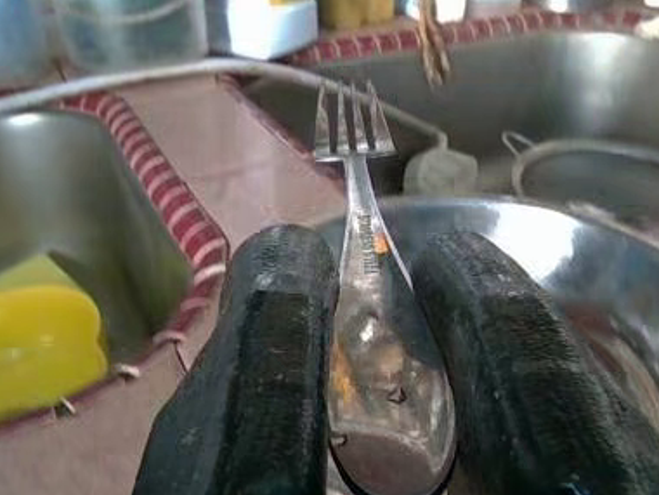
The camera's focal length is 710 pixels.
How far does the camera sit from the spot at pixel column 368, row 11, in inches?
About 24in.
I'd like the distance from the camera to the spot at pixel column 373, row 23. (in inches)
About 24in.
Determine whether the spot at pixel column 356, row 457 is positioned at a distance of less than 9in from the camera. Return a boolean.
True
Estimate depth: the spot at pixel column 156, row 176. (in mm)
About 355mm.
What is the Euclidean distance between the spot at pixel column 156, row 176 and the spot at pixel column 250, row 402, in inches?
About 12in.
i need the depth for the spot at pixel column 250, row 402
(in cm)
About 6cm.
